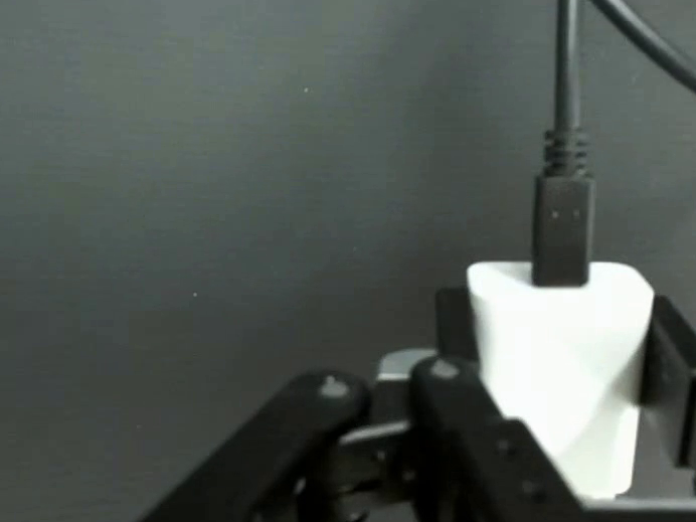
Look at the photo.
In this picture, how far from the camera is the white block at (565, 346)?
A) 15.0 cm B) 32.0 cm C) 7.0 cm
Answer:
A
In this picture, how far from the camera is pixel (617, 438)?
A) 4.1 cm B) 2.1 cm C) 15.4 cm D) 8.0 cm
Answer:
C
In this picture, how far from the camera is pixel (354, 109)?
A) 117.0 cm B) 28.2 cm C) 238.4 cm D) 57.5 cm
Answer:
B
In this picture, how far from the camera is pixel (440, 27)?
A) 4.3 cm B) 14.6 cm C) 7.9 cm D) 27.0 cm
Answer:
D
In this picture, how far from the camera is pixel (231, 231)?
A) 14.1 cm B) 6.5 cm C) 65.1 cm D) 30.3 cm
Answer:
D
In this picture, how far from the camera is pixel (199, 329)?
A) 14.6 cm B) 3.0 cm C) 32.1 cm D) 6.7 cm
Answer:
C
